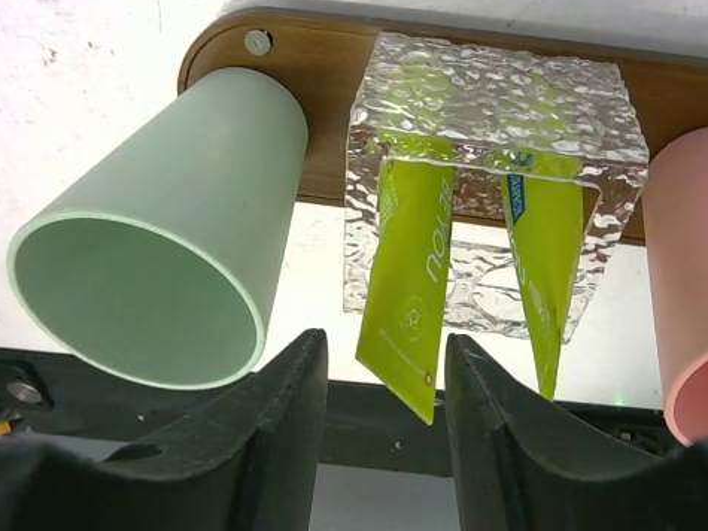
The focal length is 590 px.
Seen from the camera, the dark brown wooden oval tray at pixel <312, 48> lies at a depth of 0.26 metres.
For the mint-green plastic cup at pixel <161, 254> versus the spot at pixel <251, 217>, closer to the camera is the spot at pixel <251, 217>.
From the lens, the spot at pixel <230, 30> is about 0.26 metres away.
